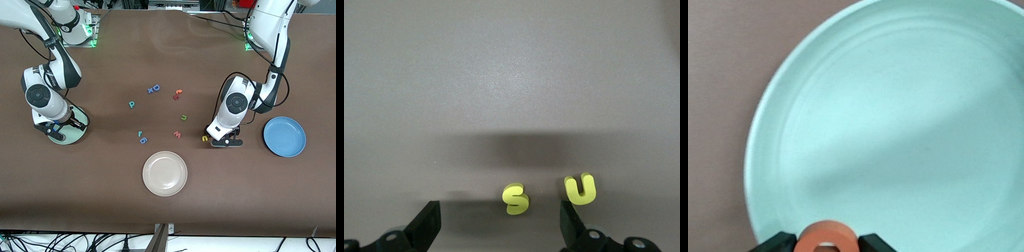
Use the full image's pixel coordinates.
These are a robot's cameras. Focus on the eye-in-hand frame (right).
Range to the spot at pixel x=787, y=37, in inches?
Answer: Roughly 8.3in from the viewpoint.
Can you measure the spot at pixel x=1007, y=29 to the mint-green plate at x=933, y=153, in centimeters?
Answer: Around 8.2cm, point to point.
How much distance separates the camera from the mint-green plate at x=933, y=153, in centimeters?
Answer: Estimated at 23.0cm.
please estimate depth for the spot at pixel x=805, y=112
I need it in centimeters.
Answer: 21.0cm.
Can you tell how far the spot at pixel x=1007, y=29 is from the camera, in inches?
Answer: Its depth is about 8.2in.
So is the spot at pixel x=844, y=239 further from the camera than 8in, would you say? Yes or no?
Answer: No
